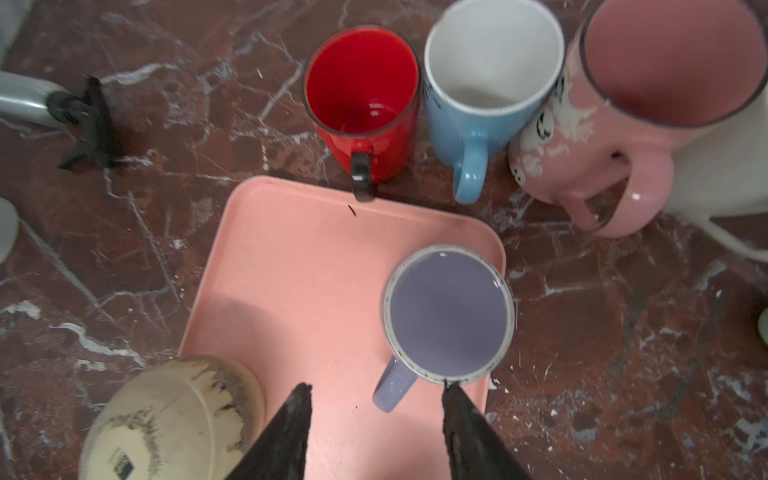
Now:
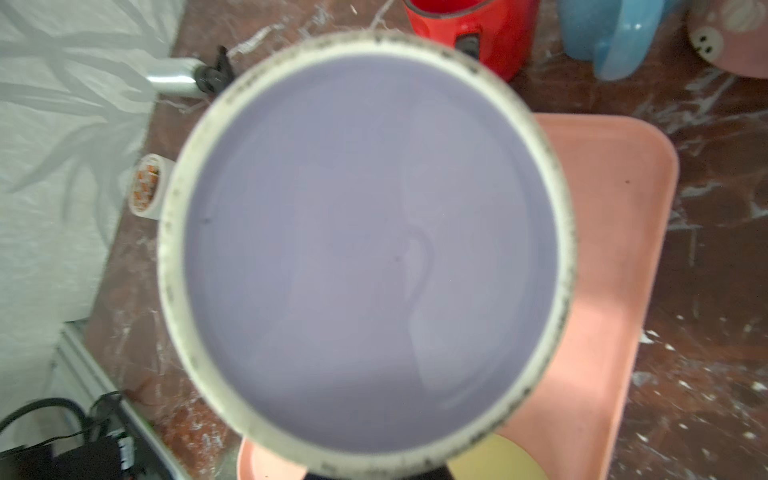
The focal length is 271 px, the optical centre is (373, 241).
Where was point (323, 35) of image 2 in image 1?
[224, 89]
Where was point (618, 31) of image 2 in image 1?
[462, 180]
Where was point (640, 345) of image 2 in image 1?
[489, 391]
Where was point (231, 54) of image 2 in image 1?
[104, 81]
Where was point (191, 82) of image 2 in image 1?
[41, 107]
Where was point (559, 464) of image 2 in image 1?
out of view
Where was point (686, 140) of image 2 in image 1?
[511, 237]
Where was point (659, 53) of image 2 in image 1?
[493, 171]
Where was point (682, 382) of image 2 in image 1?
[514, 416]
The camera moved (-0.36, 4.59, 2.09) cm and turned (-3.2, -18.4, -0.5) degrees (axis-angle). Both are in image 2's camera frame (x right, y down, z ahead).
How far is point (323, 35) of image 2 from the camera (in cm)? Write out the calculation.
Same point in image 1: (224, 89)
Lens distortion: small, but non-square pixels can throw off triangulation
Depth by eye ≈ 32.8 cm
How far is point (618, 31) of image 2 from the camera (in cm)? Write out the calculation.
Same point in image 1: (462, 180)
Lens distortion: small, but non-square pixels can throw off triangulation
Depth by eye ≈ 12.6 cm
